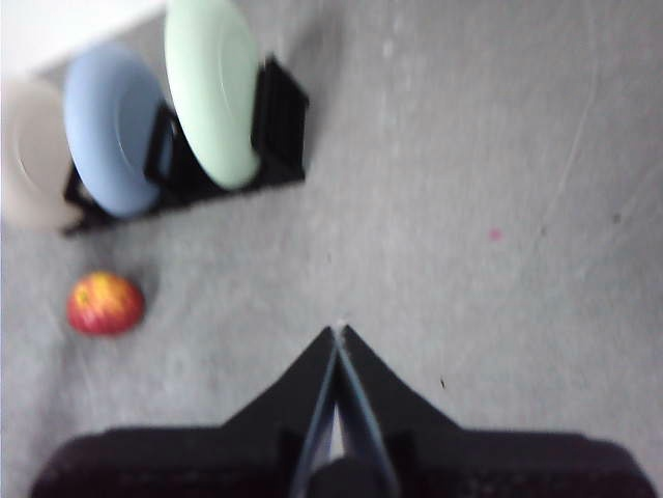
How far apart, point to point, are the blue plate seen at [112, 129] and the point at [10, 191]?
approximately 186 mm
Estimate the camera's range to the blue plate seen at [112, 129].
approximately 464 mm
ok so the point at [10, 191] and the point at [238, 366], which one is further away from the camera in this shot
the point at [10, 191]
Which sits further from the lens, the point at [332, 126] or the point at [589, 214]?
the point at [332, 126]
